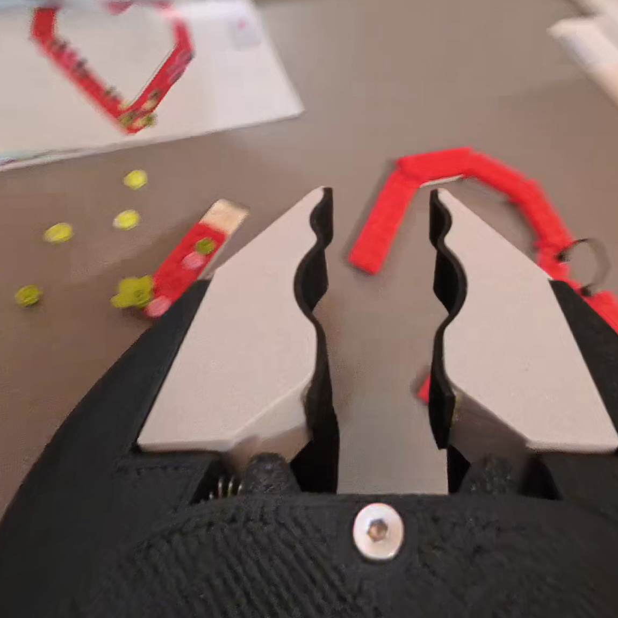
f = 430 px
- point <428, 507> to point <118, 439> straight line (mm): 46
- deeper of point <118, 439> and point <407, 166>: point <407, 166>
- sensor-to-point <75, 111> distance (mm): 241
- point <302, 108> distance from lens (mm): 254
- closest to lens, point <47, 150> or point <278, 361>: point <278, 361>
